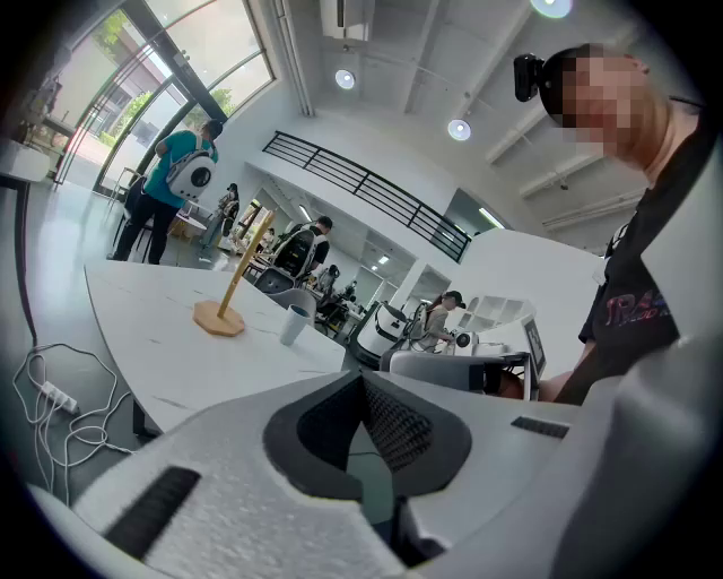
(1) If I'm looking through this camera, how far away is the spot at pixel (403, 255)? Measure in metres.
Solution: 4.185 metres
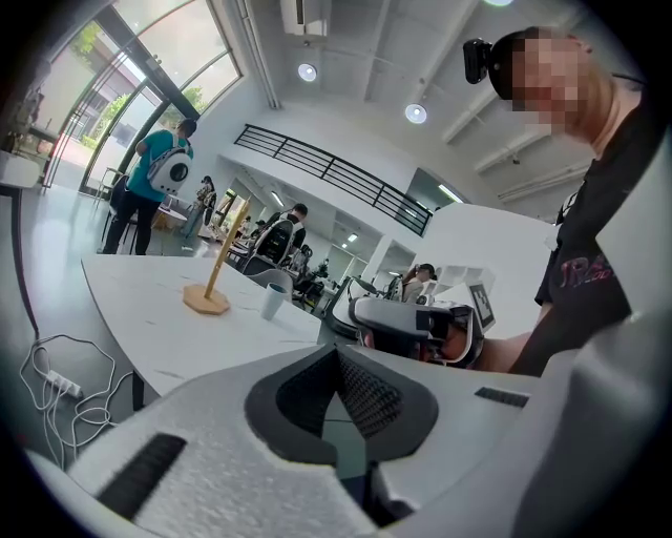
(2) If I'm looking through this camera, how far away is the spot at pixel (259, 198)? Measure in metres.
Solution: 4.972 metres
